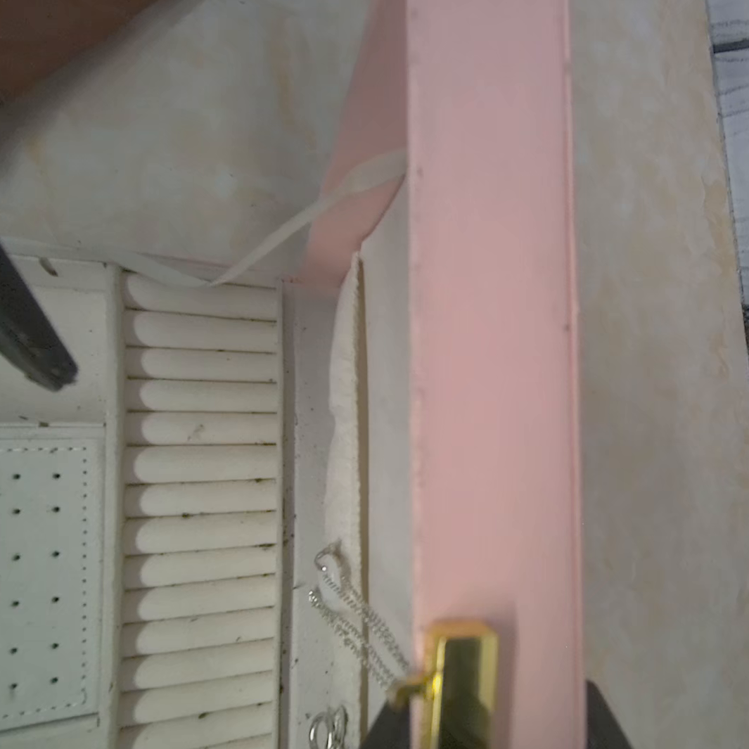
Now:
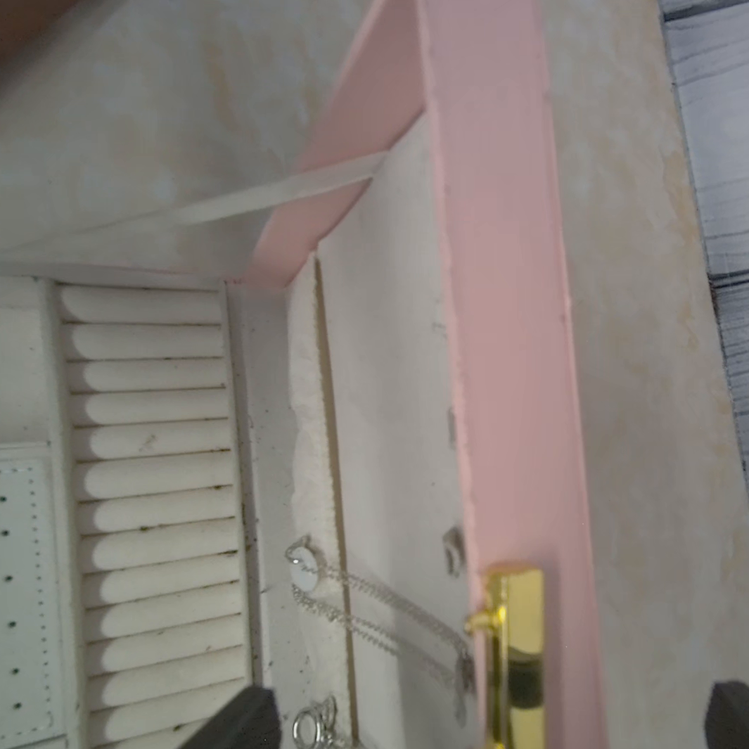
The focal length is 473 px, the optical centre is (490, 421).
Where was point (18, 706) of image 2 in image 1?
[55, 681]
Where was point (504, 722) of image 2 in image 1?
moved
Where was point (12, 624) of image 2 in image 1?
[55, 599]
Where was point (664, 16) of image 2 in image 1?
[714, 47]
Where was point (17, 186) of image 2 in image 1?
[86, 171]
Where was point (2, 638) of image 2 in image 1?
[45, 612]
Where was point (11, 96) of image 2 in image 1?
[87, 86]
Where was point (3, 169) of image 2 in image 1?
[74, 154]
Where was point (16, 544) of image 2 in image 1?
[66, 521]
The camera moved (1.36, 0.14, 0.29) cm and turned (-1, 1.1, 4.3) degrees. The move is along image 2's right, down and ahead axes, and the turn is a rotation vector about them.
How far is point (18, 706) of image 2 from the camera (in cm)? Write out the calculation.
Match in image 1: (55, 681)
Lens distortion: small, but non-square pixels can throw off triangulation
Depth by eye ≈ 17.6 cm
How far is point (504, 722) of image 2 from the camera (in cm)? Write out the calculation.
Match in image 1: it moved, so can't triangulate
Depth by eye ≈ 7.7 cm
